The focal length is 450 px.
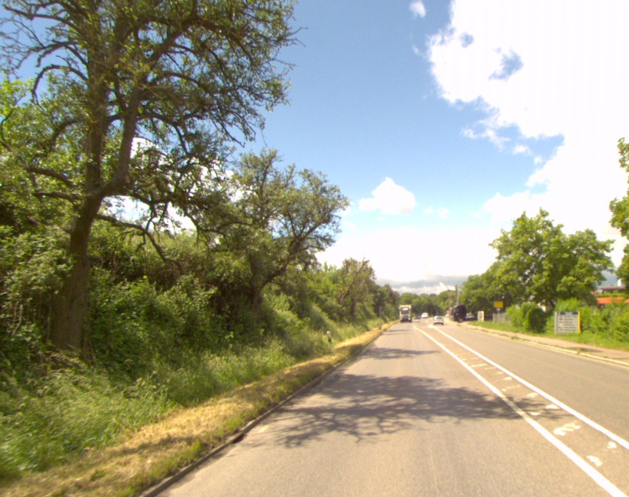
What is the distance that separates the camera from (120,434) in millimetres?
6950

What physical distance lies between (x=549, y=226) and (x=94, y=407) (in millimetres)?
33535

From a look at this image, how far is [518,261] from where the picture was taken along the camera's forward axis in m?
32.9

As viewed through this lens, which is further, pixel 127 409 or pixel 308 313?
pixel 308 313

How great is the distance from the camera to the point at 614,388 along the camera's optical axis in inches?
333

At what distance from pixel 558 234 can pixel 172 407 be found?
1256 inches

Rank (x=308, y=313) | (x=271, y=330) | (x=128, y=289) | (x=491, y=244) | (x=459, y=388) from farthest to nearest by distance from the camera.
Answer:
(x=491, y=244) > (x=308, y=313) > (x=271, y=330) > (x=128, y=289) > (x=459, y=388)

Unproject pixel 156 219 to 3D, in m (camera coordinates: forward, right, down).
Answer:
(14.42, -4.28, -0.69)

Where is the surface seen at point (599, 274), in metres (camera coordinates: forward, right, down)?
(30.05, 21.22, 1.67)

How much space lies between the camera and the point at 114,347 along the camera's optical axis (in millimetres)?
10998

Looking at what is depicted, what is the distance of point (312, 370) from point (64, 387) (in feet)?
18.4

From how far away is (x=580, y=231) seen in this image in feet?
101

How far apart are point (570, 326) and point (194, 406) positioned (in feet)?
79.2

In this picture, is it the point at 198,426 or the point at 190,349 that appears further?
the point at 190,349

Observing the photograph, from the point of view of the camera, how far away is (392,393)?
30.7ft

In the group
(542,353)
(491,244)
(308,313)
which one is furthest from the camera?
(491,244)

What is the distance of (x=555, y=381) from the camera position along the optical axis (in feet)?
31.5

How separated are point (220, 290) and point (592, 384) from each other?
14.1 m

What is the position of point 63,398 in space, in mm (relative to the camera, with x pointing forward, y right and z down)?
(7841, -3854, 2437)

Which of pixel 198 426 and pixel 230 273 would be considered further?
pixel 230 273

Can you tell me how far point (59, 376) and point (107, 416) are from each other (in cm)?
246

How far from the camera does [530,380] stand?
9731 millimetres

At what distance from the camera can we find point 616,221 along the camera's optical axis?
17.6m
